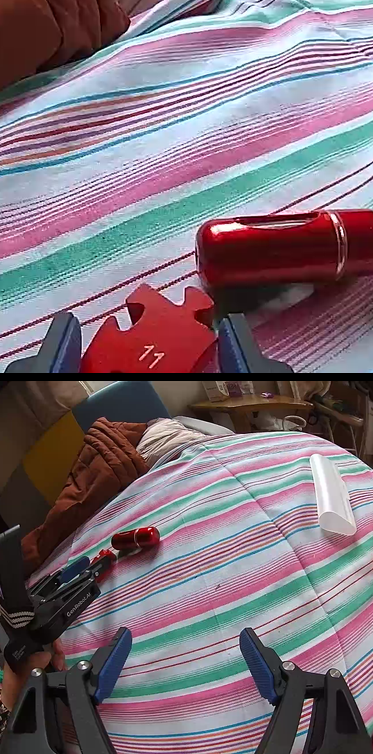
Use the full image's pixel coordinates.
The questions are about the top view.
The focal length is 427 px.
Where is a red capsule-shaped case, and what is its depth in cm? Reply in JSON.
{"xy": [290, 246], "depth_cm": 13.9}
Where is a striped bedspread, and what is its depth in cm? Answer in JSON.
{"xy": [89, 177], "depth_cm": 18.8}
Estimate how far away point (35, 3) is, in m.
0.235
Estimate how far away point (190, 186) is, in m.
0.184
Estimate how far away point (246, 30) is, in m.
0.278
